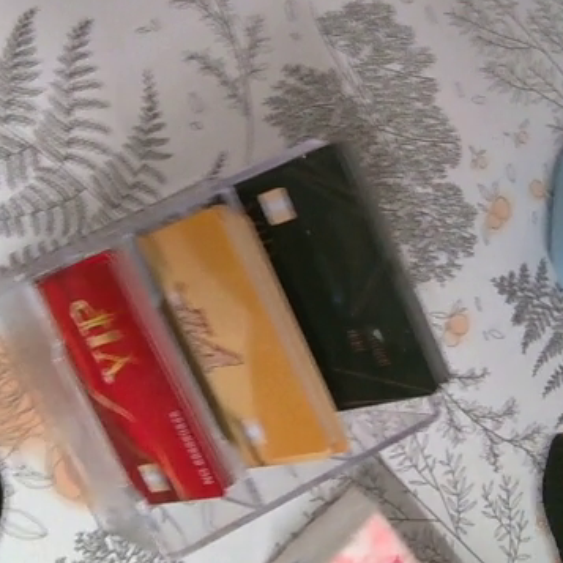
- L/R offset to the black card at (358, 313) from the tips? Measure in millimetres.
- Around 31 mm right.
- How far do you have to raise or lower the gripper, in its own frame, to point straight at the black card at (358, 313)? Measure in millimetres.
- Move 37 mm down.
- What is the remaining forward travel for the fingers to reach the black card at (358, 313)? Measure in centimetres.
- I'd say 10.0 cm.
